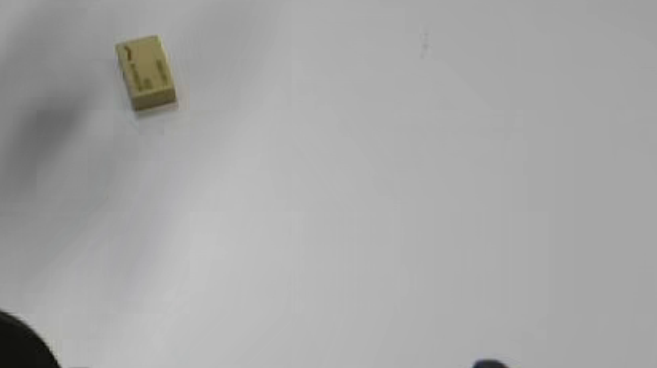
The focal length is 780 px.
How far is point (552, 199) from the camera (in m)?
0.361
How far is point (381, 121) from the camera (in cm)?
37.4
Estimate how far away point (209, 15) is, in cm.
39.3
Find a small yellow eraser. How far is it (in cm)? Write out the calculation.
Pixel: (141, 56)
Edges: (137, 40), (156, 106)
Span in pixels = √((156 − 137)² + (106 − 40)²) = 69 px
Actual span ≈ 3.3 cm
Distance from the camera = focal length × actual span ÷ span in pixels = 780 × 3.3 ÷ 69 = 37.3 cm
